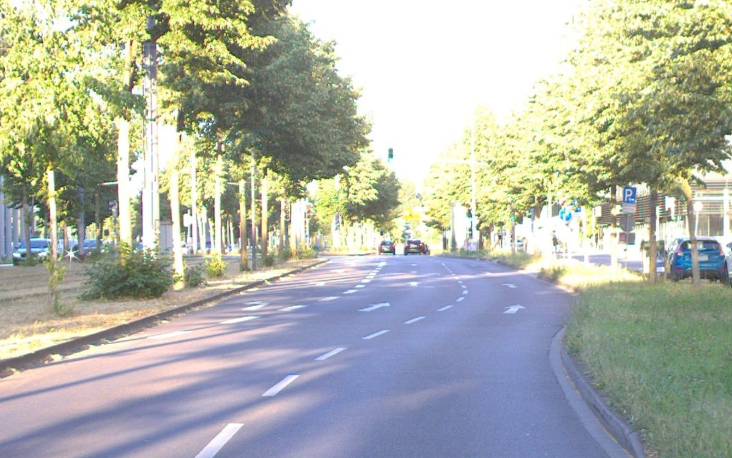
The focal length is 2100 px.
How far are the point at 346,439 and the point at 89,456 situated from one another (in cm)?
213

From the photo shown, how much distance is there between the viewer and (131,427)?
55.1 feet

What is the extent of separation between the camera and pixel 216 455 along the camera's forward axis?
581 inches

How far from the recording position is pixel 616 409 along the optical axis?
1769 cm

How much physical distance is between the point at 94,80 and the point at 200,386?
1334 cm

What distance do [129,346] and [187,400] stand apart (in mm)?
9000

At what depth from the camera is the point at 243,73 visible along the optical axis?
4327 centimetres

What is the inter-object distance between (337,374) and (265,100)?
95.4 ft

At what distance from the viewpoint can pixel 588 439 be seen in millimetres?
16060

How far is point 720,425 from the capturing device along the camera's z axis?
47.9 ft

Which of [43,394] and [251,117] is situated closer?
[43,394]

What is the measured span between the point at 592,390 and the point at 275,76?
31.6 metres

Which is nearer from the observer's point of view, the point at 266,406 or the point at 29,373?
the point at 266,406

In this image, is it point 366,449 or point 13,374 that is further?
point 13,374

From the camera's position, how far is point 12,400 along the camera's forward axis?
19.2 m

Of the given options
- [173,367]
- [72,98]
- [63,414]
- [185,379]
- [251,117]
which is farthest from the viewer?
[251,117]

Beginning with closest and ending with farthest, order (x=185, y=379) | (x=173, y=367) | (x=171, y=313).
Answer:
1. (x=185, y=379)
2. (x=173, y=367)
3. (x=171, y=313)

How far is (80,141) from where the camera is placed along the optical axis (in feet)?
109

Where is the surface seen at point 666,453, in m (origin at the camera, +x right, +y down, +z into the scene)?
(2.07, 1.54, 14.36)

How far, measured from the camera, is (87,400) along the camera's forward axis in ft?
64.0

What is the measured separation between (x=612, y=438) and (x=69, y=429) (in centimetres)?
428

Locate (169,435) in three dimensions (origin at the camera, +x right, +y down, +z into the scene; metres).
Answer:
(-1.52, 1.58, 16.27)

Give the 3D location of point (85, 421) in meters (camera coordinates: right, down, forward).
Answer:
(-2.30, 1.56, 17.23)
